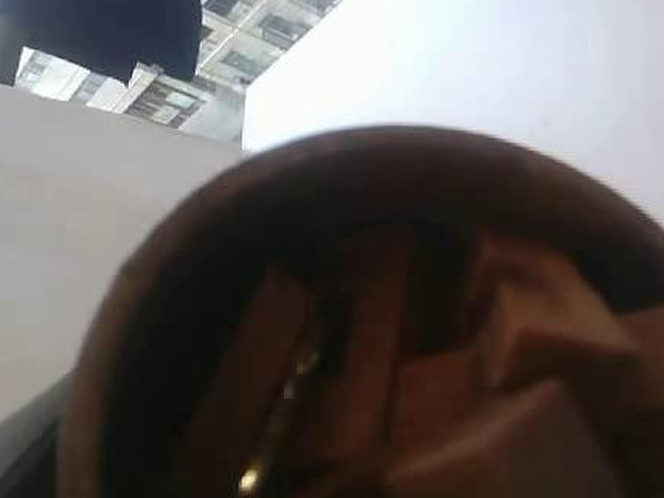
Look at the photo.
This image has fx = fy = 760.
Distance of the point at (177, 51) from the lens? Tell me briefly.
About 111.2 centimeters.

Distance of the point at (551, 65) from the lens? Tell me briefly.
About 37.7 centimeters.

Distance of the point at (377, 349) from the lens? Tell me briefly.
About 9.2 centimeters.

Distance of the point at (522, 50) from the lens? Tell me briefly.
About 39.8 centimeters.

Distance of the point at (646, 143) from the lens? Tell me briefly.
About 32.0 centimeters.

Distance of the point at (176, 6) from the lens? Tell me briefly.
About 113.5 centimeters.

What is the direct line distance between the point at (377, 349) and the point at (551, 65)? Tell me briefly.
32.1 centimeters or so.

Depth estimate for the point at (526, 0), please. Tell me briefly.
Approximately 40.4 centimeters.

